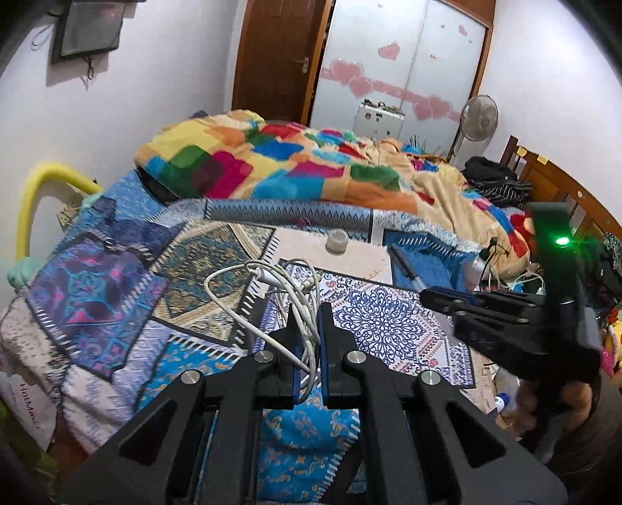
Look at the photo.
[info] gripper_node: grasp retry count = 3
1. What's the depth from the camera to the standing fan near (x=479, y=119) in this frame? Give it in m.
around 1.244 m
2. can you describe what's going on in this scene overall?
it's a bedroom with a bed covered in a patchwork spread and a colorful checked blanket bunched up toward the back. a white cable is bundled up near the black gripper in front, and a hand on the right is holding another black device with a green light. behind the bed there's a brown door, a pale wardrobe and a fan.
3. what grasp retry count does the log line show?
3 retries
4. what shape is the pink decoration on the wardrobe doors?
hearts
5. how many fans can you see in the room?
just one
